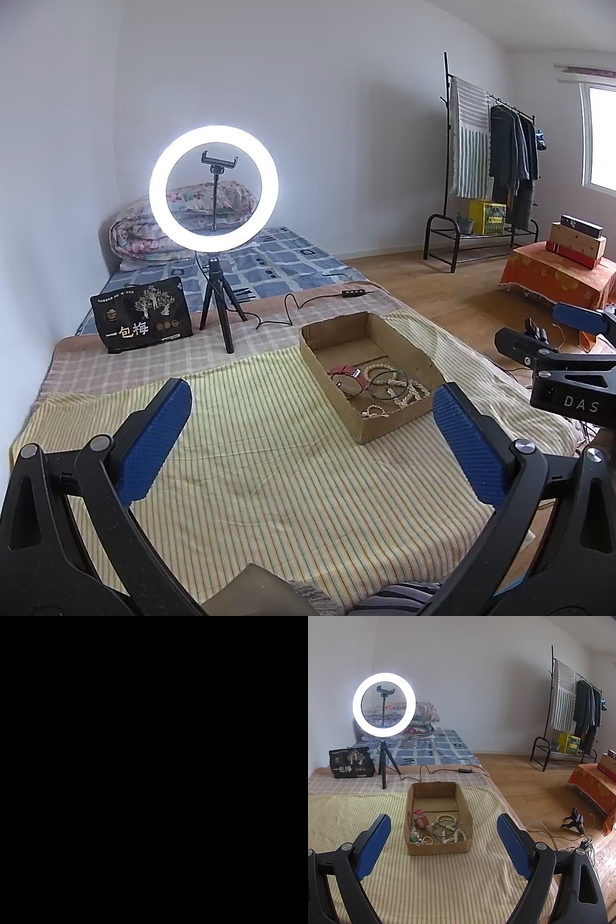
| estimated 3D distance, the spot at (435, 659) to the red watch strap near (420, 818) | 1766 millimeters |
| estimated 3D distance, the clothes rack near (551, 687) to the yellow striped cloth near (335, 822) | 2250 millimeters |
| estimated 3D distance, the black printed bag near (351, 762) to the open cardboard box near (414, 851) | 540 millimeters |
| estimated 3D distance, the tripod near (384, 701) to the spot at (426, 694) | 1279 millimeters |
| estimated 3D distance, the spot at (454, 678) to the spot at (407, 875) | 1857 millimeters |
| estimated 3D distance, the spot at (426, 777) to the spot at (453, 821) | 313 millimeters |
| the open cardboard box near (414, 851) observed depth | 316 millimeters |
